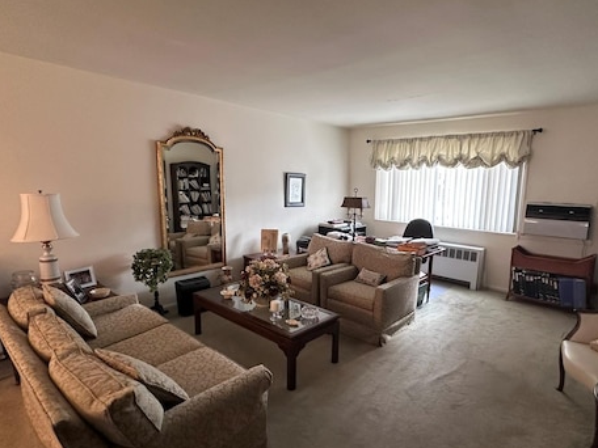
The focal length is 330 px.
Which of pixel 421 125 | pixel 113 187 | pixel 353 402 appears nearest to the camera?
pixel 353 402

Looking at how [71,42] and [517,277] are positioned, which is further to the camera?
[517,277]

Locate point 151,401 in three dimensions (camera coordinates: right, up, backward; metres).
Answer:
(-0.59, -0.73, -1.41)

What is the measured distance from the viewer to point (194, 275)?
447cm

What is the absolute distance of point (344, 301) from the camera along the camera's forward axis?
137 inches

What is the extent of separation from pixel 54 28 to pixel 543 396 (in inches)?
173

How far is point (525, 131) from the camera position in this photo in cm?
425

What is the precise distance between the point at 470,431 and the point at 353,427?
766 millimetres

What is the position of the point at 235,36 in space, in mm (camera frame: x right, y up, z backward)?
(-417, 1293, -2417)

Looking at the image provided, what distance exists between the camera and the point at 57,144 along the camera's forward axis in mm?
3365

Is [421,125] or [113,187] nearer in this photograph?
[113,187]

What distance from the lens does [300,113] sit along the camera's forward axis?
5.01 m

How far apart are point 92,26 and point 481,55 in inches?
109

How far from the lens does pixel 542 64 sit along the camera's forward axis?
2594 mm

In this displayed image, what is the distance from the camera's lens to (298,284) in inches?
155

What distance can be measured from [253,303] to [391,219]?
369cm

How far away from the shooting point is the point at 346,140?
6.37m

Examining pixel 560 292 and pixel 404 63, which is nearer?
pixel 404 63

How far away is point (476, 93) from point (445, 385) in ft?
9.87

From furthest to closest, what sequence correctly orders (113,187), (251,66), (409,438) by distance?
(113,187) → (251,66) → (409,438)

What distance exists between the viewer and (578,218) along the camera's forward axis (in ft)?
12.6

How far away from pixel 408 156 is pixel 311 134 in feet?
5.49

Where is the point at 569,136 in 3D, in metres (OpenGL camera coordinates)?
(3.48, 1.11, -3.96)
